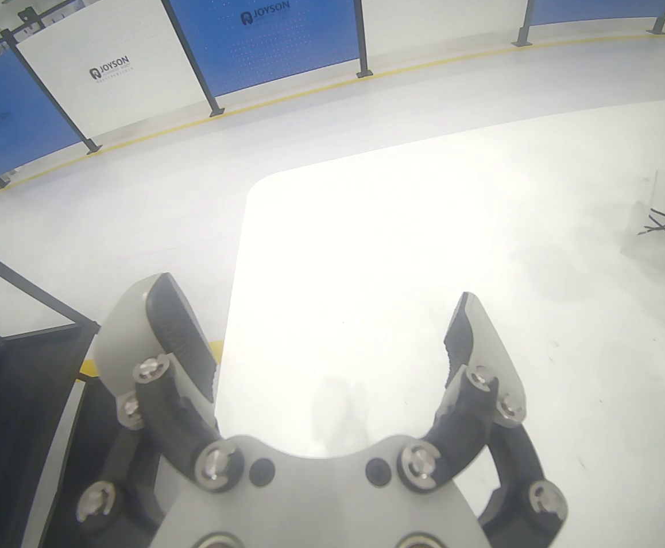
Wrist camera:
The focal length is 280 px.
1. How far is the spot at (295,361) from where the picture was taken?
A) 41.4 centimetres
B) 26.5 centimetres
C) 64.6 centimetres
B
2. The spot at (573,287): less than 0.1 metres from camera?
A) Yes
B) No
B
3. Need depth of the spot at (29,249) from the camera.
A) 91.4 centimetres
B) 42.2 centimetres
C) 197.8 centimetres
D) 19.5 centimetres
C
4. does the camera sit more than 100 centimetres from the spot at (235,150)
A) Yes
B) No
A
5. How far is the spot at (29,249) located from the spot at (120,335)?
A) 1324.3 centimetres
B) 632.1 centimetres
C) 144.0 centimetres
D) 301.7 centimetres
D
